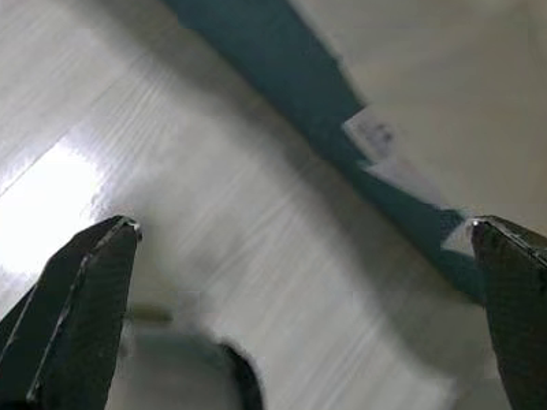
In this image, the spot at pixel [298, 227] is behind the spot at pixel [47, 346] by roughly 539 mm.
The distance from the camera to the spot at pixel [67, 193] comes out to 543 mm.
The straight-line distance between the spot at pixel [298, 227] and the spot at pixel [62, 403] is 541 mm.
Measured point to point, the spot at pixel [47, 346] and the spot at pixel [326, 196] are 560 mm apart.
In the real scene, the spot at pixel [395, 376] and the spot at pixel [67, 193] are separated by 412 mm, point to point.
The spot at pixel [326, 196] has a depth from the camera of 624 mm.
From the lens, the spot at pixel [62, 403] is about 73 mm away.
